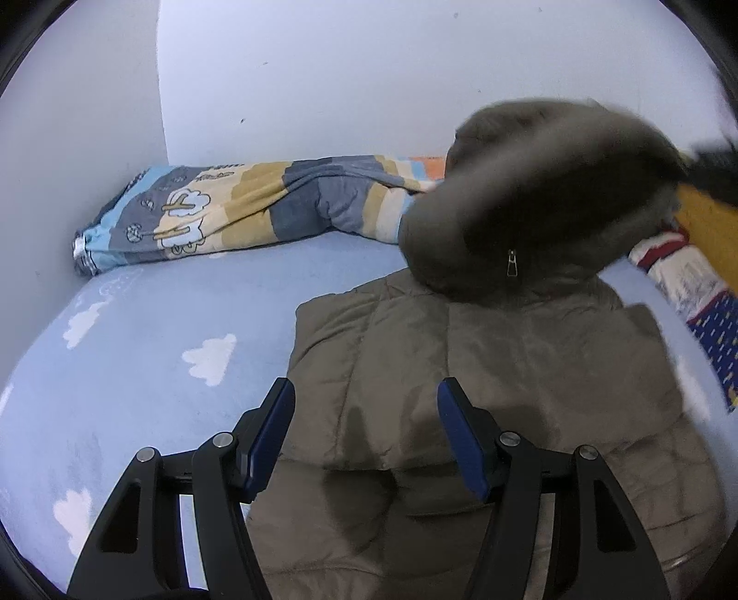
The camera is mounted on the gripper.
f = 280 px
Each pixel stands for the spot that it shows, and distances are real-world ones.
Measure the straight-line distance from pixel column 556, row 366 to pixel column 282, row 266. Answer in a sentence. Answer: A straight line from pixel column 556, row 366 to pixel column 282, row 266 would be 42.5 cm long.
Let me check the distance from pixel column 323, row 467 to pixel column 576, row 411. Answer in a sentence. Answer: Measured point to point, pixel column 323, row 467 and pixel column 576, row 411 are 18.9 cm apart.
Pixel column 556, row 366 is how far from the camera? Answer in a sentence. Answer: Relative to the camera, pixel column 556, row 366 sits at a depth of 19.8 cm.
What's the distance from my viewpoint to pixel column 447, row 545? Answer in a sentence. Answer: From where the picture was taken, pixel column 447, row 545 is about 13.3 cm away.
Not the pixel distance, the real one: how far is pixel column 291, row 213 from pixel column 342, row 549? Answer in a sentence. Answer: Between pixel column 291, row 213 and pixel column 342, row 549, the distance is 50.4 cm.
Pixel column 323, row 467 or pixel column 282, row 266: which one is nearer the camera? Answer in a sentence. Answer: Checking pixel column 323, row 467 against pixel column 282, row 266, the one with less depth is pixel column 323, row 467.
